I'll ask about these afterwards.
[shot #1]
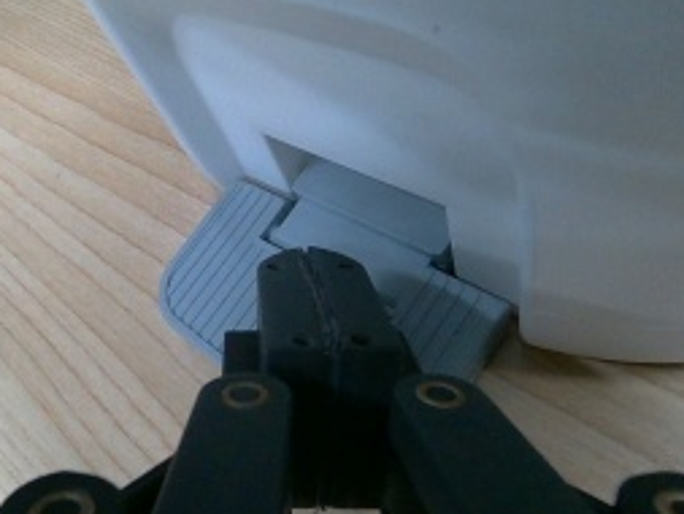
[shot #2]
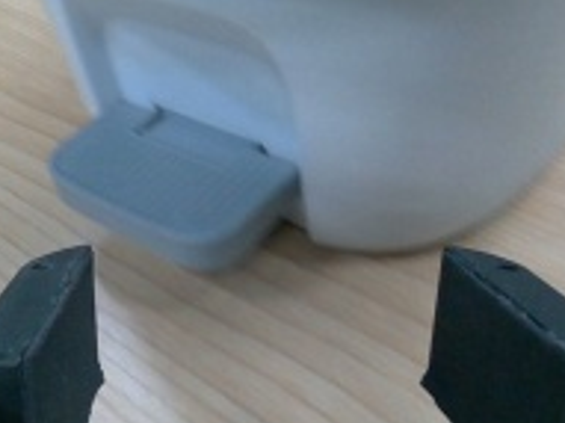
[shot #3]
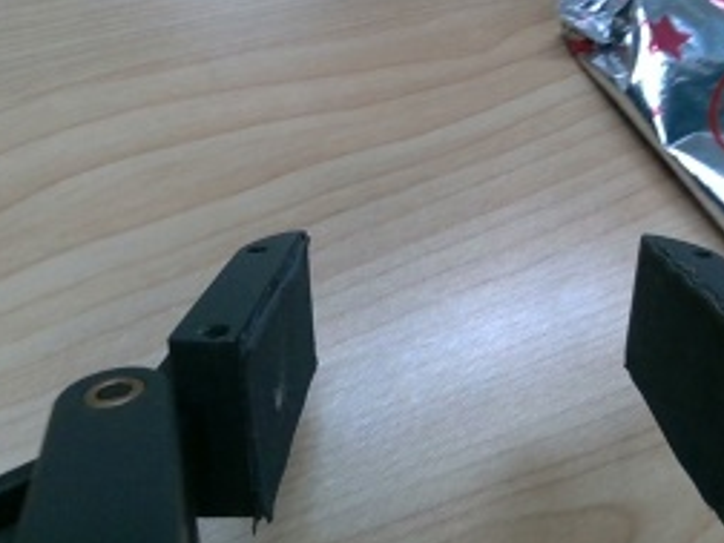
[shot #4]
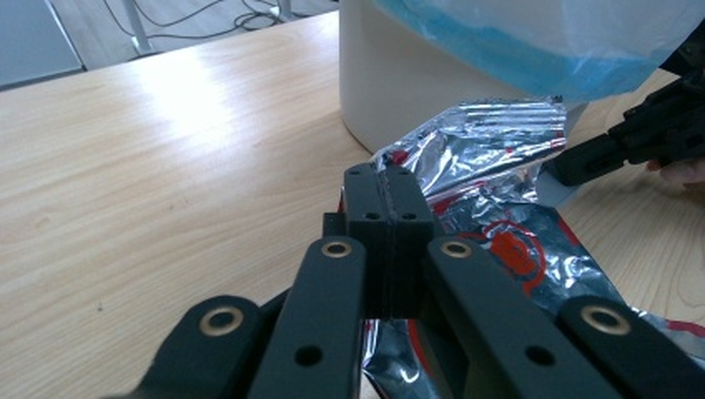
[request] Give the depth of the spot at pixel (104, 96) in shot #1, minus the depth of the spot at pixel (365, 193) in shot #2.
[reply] 2.6 cm
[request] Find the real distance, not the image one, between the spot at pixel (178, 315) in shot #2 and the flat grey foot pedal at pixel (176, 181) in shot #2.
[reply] 3.8 cm
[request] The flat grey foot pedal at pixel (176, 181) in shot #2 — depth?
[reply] 17.3 cm
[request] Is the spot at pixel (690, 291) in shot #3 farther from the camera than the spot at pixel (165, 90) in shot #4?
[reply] no
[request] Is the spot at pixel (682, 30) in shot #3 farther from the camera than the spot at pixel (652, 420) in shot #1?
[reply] yes
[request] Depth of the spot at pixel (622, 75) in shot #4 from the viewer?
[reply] 18.8 cm
